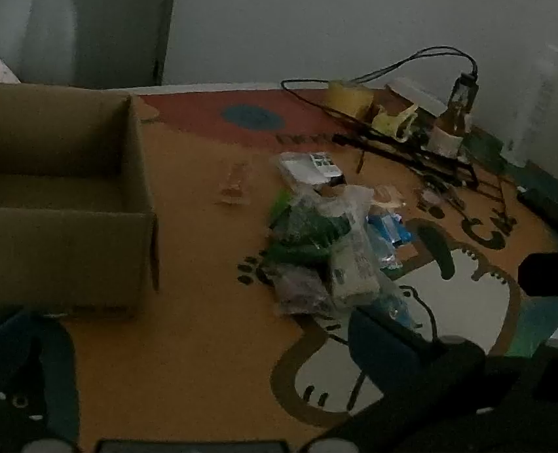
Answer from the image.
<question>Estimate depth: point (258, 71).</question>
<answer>It's about 1654 mm away.</answer>
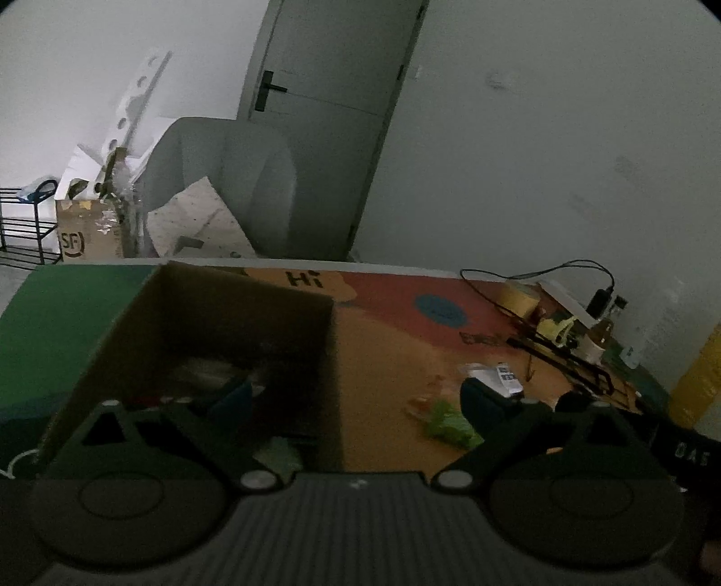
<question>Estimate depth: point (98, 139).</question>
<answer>It's about 1196 mm away.</answer>
